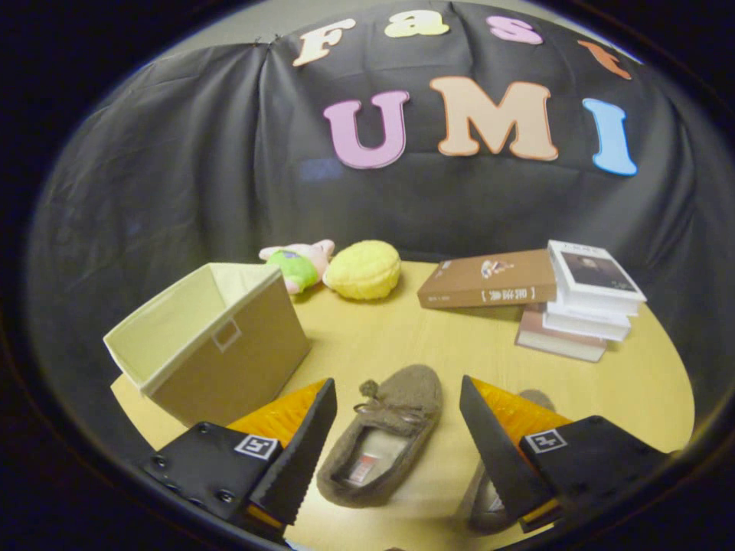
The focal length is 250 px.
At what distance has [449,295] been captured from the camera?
18.07 inches

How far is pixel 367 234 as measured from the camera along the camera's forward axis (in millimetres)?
876

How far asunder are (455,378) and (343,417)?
17.4 centimetres

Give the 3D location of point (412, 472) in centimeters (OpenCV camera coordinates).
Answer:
(4.0, 25.9, 19.8)

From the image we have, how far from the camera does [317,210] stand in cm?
90.6

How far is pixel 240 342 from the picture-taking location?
0.878 ft

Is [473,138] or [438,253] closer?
[473,138]

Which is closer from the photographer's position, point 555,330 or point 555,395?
point 555,395

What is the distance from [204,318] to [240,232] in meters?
0.633

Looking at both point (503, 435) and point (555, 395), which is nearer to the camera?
point (503, 435)

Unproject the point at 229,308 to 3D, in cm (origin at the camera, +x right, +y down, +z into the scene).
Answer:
(-15.8, 4.1, 25.3)

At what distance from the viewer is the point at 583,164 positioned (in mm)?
462

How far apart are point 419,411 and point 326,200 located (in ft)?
2.741

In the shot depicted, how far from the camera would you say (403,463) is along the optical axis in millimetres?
186

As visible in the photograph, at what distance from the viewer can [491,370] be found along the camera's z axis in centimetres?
32.1

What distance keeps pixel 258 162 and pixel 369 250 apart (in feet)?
2.358

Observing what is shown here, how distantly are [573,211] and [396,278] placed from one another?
59.8cm

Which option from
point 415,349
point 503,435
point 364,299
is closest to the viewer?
point 503,435

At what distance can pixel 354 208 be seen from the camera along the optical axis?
85.2cm

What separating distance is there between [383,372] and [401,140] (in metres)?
0.740

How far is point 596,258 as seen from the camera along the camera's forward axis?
404 mm

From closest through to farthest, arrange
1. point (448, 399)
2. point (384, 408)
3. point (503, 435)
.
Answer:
point (503, 435) < point (384, 408) < point (448, 399)

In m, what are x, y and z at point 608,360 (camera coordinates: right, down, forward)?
(0.410, 0.167, 0.257)
